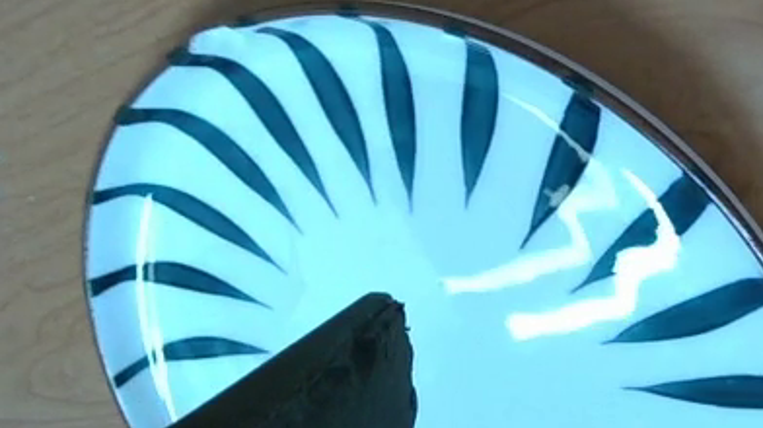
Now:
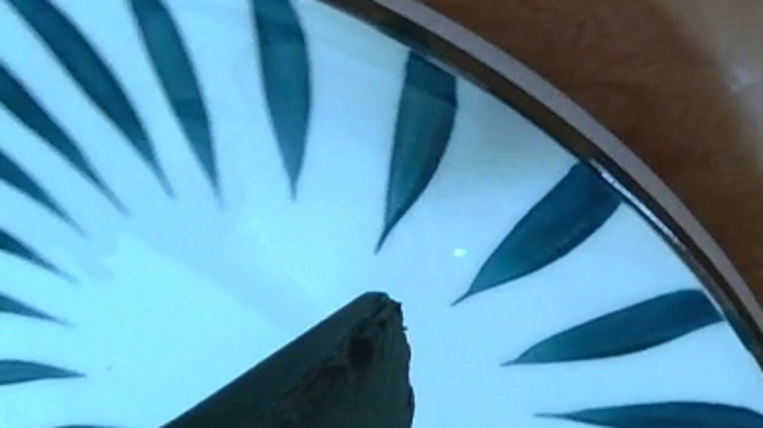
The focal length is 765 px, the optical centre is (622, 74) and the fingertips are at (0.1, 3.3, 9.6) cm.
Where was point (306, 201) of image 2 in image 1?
[474, 209]
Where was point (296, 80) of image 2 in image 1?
[486, 120]
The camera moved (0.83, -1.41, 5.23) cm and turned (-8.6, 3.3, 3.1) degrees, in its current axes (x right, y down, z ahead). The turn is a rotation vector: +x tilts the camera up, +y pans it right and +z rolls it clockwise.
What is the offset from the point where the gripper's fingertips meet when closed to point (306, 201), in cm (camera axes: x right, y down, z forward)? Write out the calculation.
Same point in image 1: (474, 209)
Lens distortion: small
Corrected for the turn = (474, 209) rotated by (8.6, -3.3, -3.1) degrees = (435, 103)
Parallax in x = 435 - 306 = 129 px
Pixels from centre = 435 - 622 = -187 px
Depth = (focal length * move right - pixels from centre * move ahead) / parallax = (765 * 0.83 - (-187) * 5.23) / 129 = (634.95 - (-978.01)) / 129 = 1612.96 / 129 = 12.5 cm
Right of the camera = (x - centre x) * depth / focal length = (306 - 622) * 12.5 / 765 = -5.2 cm
Down from the camera = (y - centre y) * depth / focal length = (201 - 74) * 12.5 / 765 = 2.1 cm
From the fingertips = (right, down, depth) - fingertips = (-5.2, 2.1, 12.5) - (0.1, 3.3, 9.6) = (-5.3, -1.2, 2.9) cm
Is that point where the fingertips would close? no
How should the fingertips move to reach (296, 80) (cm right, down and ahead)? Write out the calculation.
Same point in image 1: (486, 120)
Lens distortion: small
Corrected for the turn = (486, 120) rotated by (8.6, -3.3, -3.1) degrees = (439, 13)
Parallax in x = 439 - 296 = 143 px
Pixels from centre = 439 - 622 = -183 px
Depth = (focal length * move right - pixels from centre * move ahead) / parallax = (765 * 0.83 - (-183) * 5.23) / 143 = (634.95 - (-957.09)) / 143 = 1592.04 / 143 = 11.1 cm
Right of the camera = (x - centre x) * depth / focal length = (296 - 622) * 11.1 / 765 = -4.7 cm
Down from the camera = (y - centre y) * depth / focal length = (80 - 74) * 11.1 / 765 = 0.1 cm
From the fingertips = (right, down, depth) - fingertips = (-4.7, 0.1, 11.1) - (0.1, 3.3, 9.6) = (-4.8, -3.2, 1.5) cm
Is that point where the fingertips would close? no
